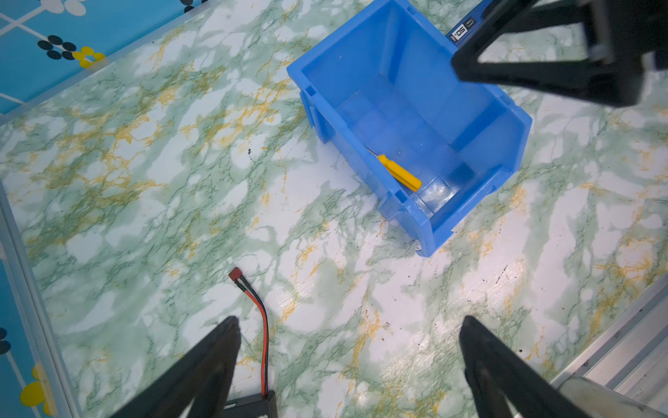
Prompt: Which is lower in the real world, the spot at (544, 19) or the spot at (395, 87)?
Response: the spot at (395, 87)

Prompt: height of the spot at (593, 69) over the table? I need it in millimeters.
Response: 237 mm

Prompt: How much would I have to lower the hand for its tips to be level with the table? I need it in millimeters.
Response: 222 mm

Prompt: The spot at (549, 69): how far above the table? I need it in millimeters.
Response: 226 mm

